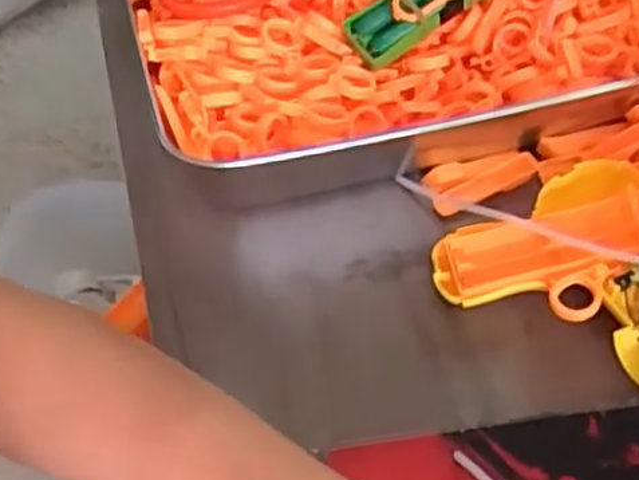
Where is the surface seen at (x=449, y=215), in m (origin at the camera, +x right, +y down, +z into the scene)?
(0.072, -0.012, 0.464)

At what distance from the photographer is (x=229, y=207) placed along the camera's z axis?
475 mm

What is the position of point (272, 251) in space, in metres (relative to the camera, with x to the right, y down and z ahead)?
(-0.026, 0.008, 0.462)

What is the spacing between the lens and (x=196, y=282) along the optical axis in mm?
455

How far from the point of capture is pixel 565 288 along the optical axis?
0.408m

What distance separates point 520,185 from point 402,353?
123 mm

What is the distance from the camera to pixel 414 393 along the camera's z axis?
1.370 ft

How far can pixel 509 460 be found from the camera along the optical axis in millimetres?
369

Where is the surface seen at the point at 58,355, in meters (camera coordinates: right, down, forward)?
(-0.098, 0.044, 0.311)

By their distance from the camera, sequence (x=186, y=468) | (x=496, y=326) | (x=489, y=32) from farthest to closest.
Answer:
1. (x=489, y=32)
2. (x=496, y=326)
3. (x=186, y=468)

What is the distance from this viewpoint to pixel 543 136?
0.487 m

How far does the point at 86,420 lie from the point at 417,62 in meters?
0.288

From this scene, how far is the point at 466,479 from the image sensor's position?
368 mm

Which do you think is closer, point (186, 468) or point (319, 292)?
point (186, 468)

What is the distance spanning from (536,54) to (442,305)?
0.166 metres

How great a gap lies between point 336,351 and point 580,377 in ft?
0.406

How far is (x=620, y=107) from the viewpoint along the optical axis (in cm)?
48.7

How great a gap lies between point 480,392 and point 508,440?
3.5cm

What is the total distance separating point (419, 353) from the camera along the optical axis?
42.1 cm

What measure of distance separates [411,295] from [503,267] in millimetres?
49

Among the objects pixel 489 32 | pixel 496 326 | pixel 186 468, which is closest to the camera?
pixel 186 468

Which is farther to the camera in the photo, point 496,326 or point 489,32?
point 489,32
